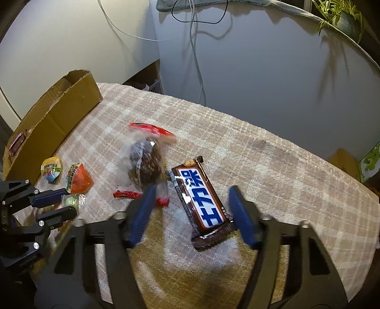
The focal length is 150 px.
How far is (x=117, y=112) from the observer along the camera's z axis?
203 millimetres

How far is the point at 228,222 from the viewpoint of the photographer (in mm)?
100

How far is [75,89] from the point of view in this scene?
165 millimetres

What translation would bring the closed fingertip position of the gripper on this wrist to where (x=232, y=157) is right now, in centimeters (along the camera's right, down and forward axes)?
(4.2, -2.9, 2.0)

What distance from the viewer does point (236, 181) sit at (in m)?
0.14

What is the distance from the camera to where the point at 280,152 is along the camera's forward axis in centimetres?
14.6

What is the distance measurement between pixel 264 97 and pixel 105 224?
0.61m

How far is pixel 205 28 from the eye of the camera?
39.6 cm

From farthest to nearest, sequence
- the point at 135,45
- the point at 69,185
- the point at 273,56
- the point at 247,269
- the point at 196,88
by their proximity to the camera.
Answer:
the point at 196,88 > the point at 135,45 > the point at 273,56 > the point at 69,185 > the point at 247,269

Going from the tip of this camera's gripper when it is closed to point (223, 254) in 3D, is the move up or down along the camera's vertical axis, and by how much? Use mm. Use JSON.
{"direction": "down", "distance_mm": 52}

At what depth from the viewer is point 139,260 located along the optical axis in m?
0.10

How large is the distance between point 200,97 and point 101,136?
590mm

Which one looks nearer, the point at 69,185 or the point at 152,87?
the point at 69,185

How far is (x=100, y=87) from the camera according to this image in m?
0.26

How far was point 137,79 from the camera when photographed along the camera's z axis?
0.66 m

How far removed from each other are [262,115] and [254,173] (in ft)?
1.72

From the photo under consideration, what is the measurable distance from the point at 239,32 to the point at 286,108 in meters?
0.34

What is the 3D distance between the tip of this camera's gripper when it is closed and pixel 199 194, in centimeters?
1.9

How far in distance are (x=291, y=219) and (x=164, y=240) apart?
0.400 ft

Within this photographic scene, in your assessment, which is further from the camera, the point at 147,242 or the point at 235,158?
the point at 235,158

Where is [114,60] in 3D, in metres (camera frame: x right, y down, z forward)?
(-0.285, -0.333, 0.412)

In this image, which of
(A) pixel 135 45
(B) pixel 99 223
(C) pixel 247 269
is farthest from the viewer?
(A) pixel 135 45

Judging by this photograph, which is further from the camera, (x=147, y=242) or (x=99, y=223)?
(x=147, y=242)

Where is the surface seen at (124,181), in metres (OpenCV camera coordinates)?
(-0.070, 0.033, 0.141)

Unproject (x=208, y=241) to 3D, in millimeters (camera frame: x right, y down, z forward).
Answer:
(13, 70, 97)

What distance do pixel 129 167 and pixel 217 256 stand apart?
12.6cm

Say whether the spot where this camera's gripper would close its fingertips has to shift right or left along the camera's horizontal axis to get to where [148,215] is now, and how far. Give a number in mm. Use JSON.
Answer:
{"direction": "left", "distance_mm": 30}
